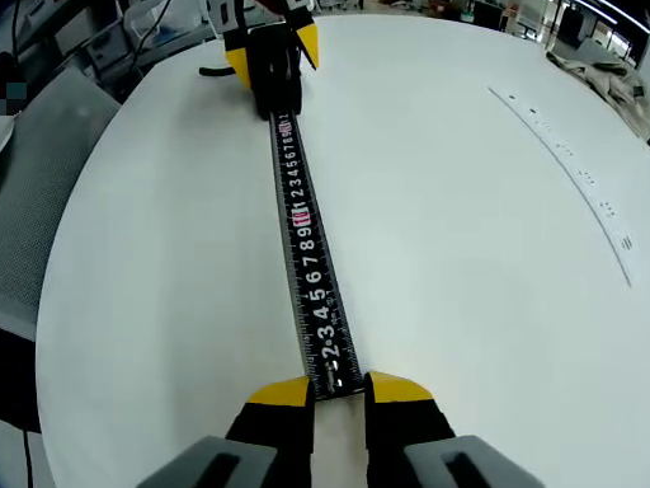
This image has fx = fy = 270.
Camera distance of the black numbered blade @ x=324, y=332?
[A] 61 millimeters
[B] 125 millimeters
[B] 125 millimeters

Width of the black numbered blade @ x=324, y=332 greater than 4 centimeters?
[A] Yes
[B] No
[B] No

